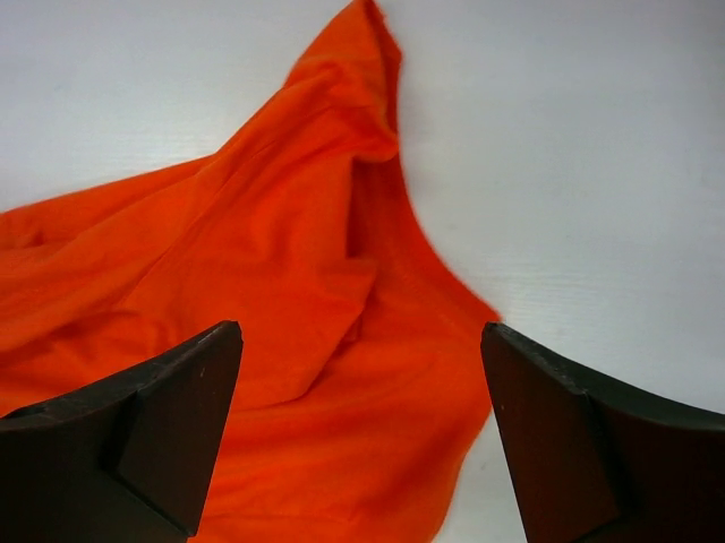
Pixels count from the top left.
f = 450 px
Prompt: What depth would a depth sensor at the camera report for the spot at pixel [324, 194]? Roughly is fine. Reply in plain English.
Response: Somewhere near 25 centimeters.

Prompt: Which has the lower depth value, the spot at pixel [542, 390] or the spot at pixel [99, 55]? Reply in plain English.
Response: The spot at pixel [542, 390].

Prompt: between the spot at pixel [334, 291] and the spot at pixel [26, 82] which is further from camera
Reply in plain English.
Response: The spot at pixel [26, 82] is more distant.

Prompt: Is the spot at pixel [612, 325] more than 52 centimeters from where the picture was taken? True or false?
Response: False

